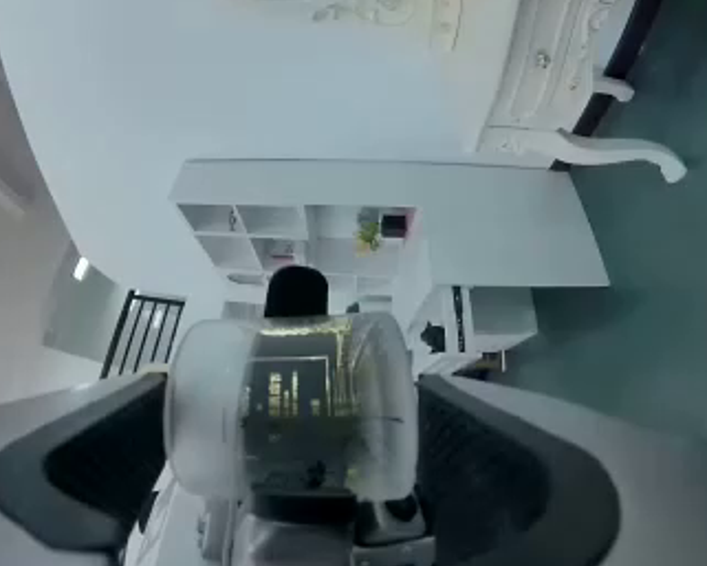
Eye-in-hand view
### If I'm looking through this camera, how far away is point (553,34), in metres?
0.507 m

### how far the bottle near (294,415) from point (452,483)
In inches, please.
2.0 in

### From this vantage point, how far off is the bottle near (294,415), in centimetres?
9.8 cm

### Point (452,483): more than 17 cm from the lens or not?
no

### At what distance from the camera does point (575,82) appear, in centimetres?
59.9 cm

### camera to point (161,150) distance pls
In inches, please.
53.5 in

